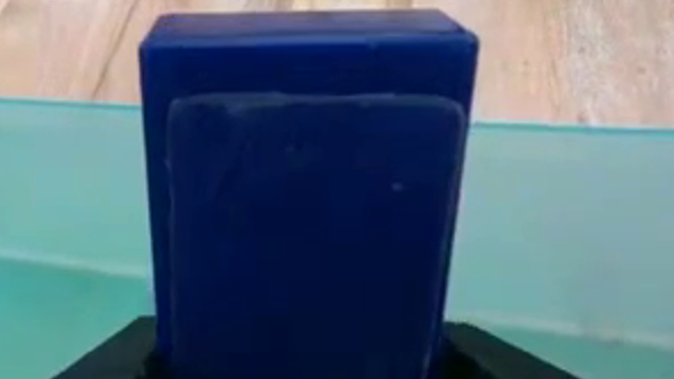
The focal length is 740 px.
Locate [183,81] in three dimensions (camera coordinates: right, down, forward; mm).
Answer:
(-16, -11, 77)

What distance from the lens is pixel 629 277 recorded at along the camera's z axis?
18.4 centimetres

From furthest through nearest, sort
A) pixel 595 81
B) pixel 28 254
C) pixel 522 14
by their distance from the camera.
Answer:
pixel 522 14 > pixel 595 81 > pixel 28 254

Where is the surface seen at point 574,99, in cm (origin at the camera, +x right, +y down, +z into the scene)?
(7.5, -2.9, 25.5)

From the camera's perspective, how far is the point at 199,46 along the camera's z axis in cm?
7.6

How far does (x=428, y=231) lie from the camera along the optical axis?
0.085 meters

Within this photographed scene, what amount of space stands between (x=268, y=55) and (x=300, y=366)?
3.8cm

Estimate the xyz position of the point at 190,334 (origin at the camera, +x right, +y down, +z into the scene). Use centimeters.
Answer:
(-1.8, 1.8, 8.7)

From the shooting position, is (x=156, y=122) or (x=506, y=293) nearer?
(x=156, y=122)

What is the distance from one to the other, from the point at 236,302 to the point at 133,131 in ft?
0.334

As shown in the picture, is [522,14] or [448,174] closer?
[448,174]

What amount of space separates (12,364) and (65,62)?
0.140 meters

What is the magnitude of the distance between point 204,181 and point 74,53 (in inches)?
9.73

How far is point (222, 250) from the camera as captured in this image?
0.274ft

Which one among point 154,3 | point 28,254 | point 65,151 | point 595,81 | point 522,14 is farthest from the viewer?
point 154,3

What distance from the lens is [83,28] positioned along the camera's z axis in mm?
312

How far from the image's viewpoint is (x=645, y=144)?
0.501 ft

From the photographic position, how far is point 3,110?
7.14 inches

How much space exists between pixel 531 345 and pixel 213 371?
130 millimetres

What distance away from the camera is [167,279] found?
85mm

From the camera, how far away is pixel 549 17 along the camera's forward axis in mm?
282

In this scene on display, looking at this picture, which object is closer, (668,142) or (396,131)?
(396,131)
